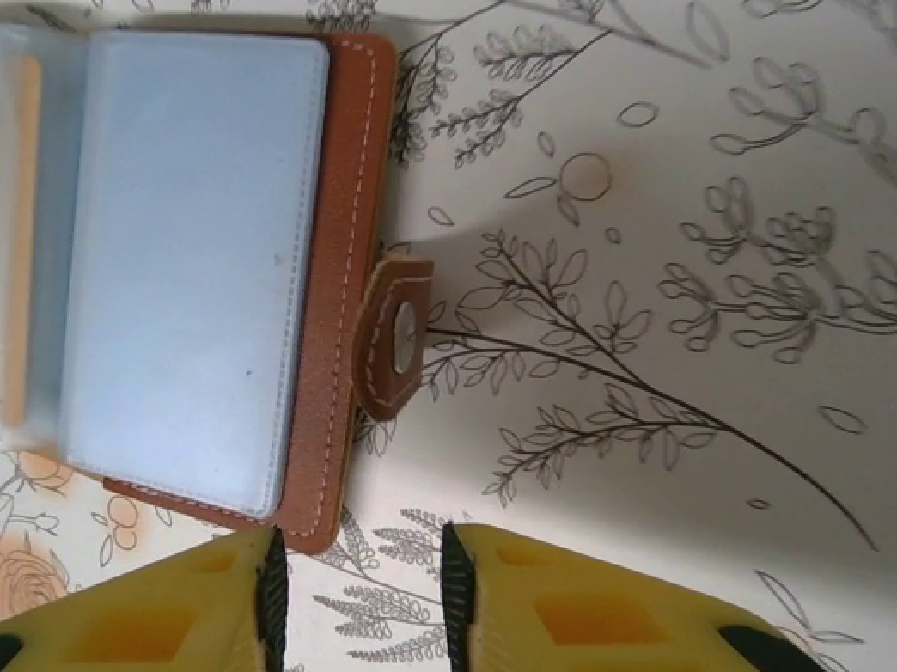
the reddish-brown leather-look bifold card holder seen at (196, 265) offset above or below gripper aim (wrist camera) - up 0.8 in
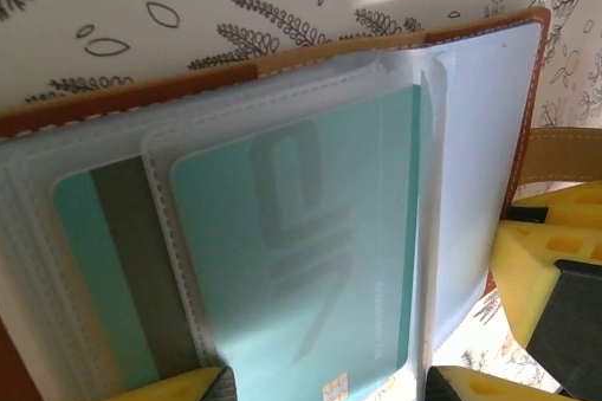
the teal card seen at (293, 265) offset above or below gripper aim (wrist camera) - up 1.0 in
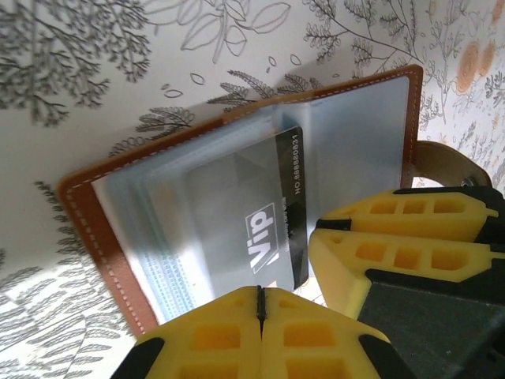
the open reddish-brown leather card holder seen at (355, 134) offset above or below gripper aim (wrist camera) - up 1.3 in
